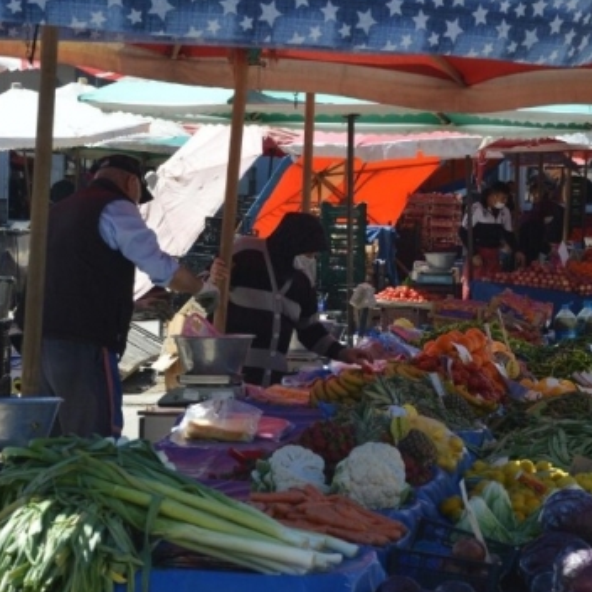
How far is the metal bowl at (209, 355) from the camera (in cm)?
728.9
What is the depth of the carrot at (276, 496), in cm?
515.6
